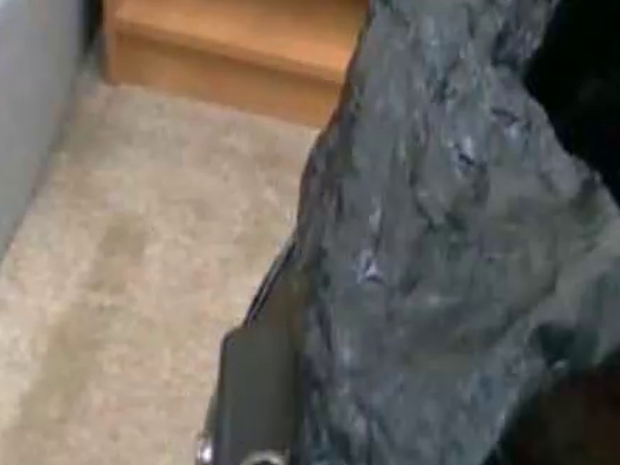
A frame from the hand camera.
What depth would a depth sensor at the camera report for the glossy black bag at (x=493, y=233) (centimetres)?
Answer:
~10.9 cm.
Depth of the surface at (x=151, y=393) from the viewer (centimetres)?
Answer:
~56.0 cm.
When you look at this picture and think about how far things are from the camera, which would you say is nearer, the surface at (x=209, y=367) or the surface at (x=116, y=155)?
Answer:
The surface at (x=209, y=367).
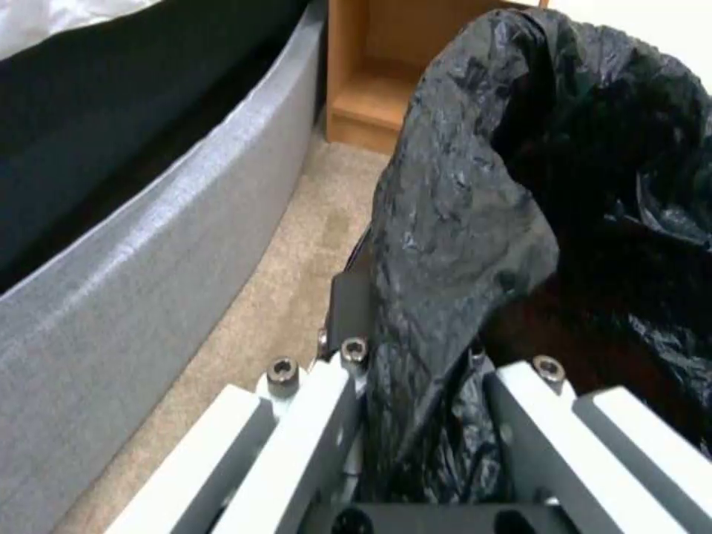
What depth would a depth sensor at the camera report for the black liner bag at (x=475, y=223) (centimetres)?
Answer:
~11.0 cm.
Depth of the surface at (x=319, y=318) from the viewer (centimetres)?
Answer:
~55.3 cm.
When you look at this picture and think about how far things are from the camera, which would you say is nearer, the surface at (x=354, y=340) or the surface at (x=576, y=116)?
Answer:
The surface at (x=354, y=340).
